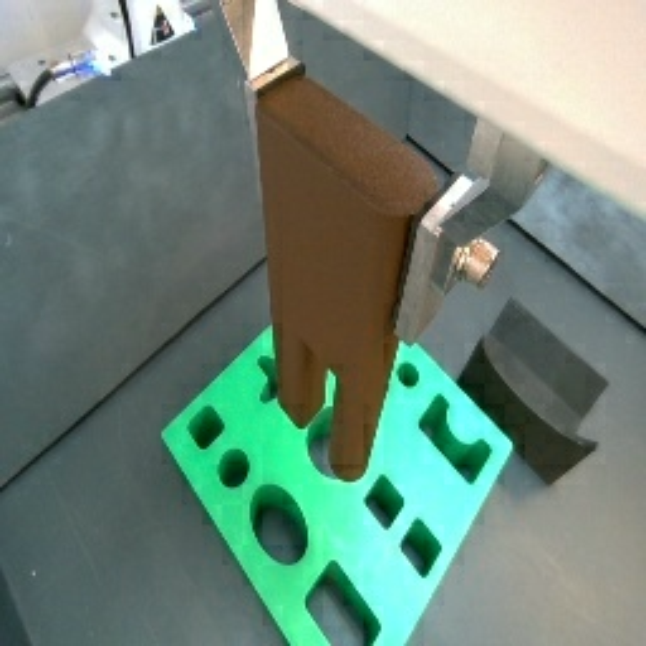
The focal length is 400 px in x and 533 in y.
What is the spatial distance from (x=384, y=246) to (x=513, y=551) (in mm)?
350

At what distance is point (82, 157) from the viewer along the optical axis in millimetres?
383

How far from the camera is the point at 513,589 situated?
356 mm

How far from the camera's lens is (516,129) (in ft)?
0.23

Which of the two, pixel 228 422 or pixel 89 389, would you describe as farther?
pixel 89 389

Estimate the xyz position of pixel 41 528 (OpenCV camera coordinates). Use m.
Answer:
(-0.247, 0.137, 0.353)

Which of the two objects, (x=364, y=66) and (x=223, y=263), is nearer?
(x=223, y=263)

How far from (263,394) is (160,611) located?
0.532 ft

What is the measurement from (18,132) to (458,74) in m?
0.42

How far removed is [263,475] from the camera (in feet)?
1.11

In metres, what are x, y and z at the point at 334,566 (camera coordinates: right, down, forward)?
(0.015, 0.147, 0.320)

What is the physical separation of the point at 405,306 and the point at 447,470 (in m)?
0.26

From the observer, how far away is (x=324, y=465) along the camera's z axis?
390mm

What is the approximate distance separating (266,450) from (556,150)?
0.31 m

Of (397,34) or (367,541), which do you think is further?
(367,541)

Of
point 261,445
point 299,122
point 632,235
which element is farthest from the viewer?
point 632,235

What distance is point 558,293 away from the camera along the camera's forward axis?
0.52 metres

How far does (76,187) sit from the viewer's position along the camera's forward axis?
15.05 inches

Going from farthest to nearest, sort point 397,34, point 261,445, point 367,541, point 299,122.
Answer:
point 261,445 → point 367,541 → point 299,122 → point 397,34

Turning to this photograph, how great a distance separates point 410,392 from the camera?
38.2cm

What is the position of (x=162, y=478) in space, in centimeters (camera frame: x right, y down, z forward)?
(-14.7, 11.0, 38.0)

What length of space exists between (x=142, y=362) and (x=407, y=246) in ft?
1.23

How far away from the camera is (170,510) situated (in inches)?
14.43
